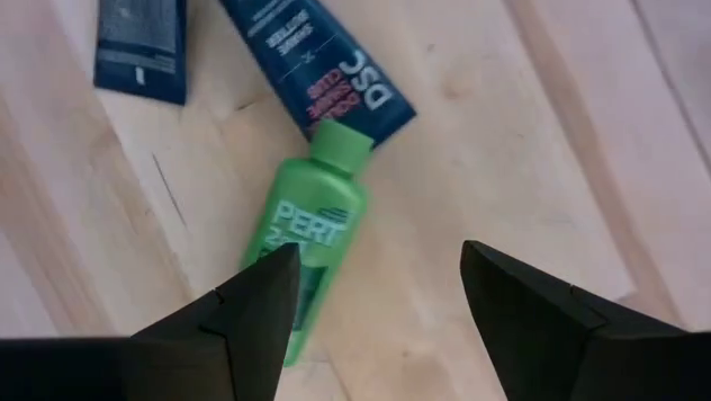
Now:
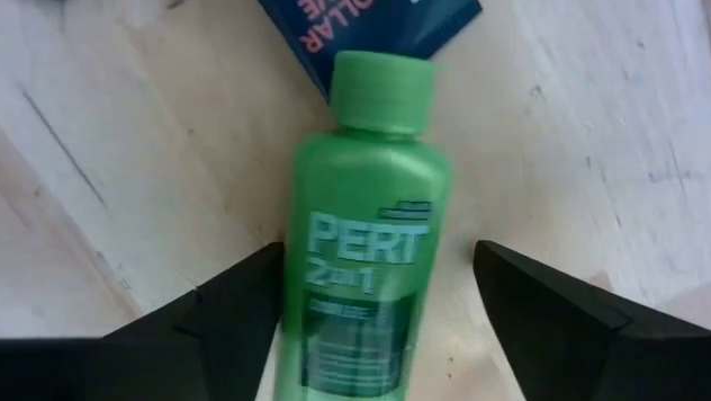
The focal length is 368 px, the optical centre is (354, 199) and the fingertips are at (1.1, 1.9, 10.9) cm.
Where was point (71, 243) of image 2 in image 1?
[159, 246]
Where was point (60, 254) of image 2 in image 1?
[151, 252]
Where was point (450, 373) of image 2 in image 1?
[403, 367]
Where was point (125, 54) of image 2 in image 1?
[210, 134]
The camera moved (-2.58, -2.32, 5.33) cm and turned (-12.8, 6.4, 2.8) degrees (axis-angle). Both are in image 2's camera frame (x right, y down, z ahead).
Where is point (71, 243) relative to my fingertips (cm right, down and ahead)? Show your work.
In image 1: (159, 246)
Lens distortion: small
Corrected for the turn = (159, 246) rotated by (12.8, -6.4, -2.8) degrees = (105, 175)
Disparity in y = 175 - 243 = -68 px
Pixels from centre = 175 - 199 = -24 px
Depth = (focal length * move down - pixels from centre * move ahead) / disparity = (368 * (-2.32) - (-24) * 5.33) / (-68) = (-853.76 - (-127.92)) / (-68) = -725.84 / (-68) = 10.7 cm
Right of the camera = (x - centre x) * depth / focal length = (71 - 354) * 10.7 / 368 = -8.2 cm
Down from the camera = (y - centre y) * depth / focal length = (243 - 199) * 10.7 / 368 = 1.3 cm
Offset = (right, down, depth) - fingertips = (-8.2, 1.3, 10.7) - (1.1, 1.9, 10.9) = (-9.3, -0.6, -0.2) cm
Between the fingers? no
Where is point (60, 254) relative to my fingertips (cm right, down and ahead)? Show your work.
In image 1: (151, 252)
Lens distortion: small
Corrected for the turn = (151, 252) rotated by (12.8, -6.4, -2.8) degrees = (97, 182)
Disparity in y = 182 - 254 = -72 px
Pixels from centre = 182 - 199 = -17 px
Depth = (focal length * move down - pixels from centre * move ahead) / disparity = (368 * (-2.32) - (-17) * 5.33) / (-72) = (-853.76 - (-90.61)) / (-72) = -763.15 / (-72) = 10.6 cm
Right of the camera = (x - centre x) * depth / focal length = (60 - 354) * 10.6 / 368 = -8.5 cm
Down from the camera = (y - centre y) * depth / focal length = (254 - 199) * 10.6 / 368 = 1.6 cm
Offset = (right, down, depth) - fingertips = (-8.5, 1.6, 10.6) - (1.1, 1.9, 10.9) = (-9.6, -0.3, -0.3) cm
Between the fingers? no
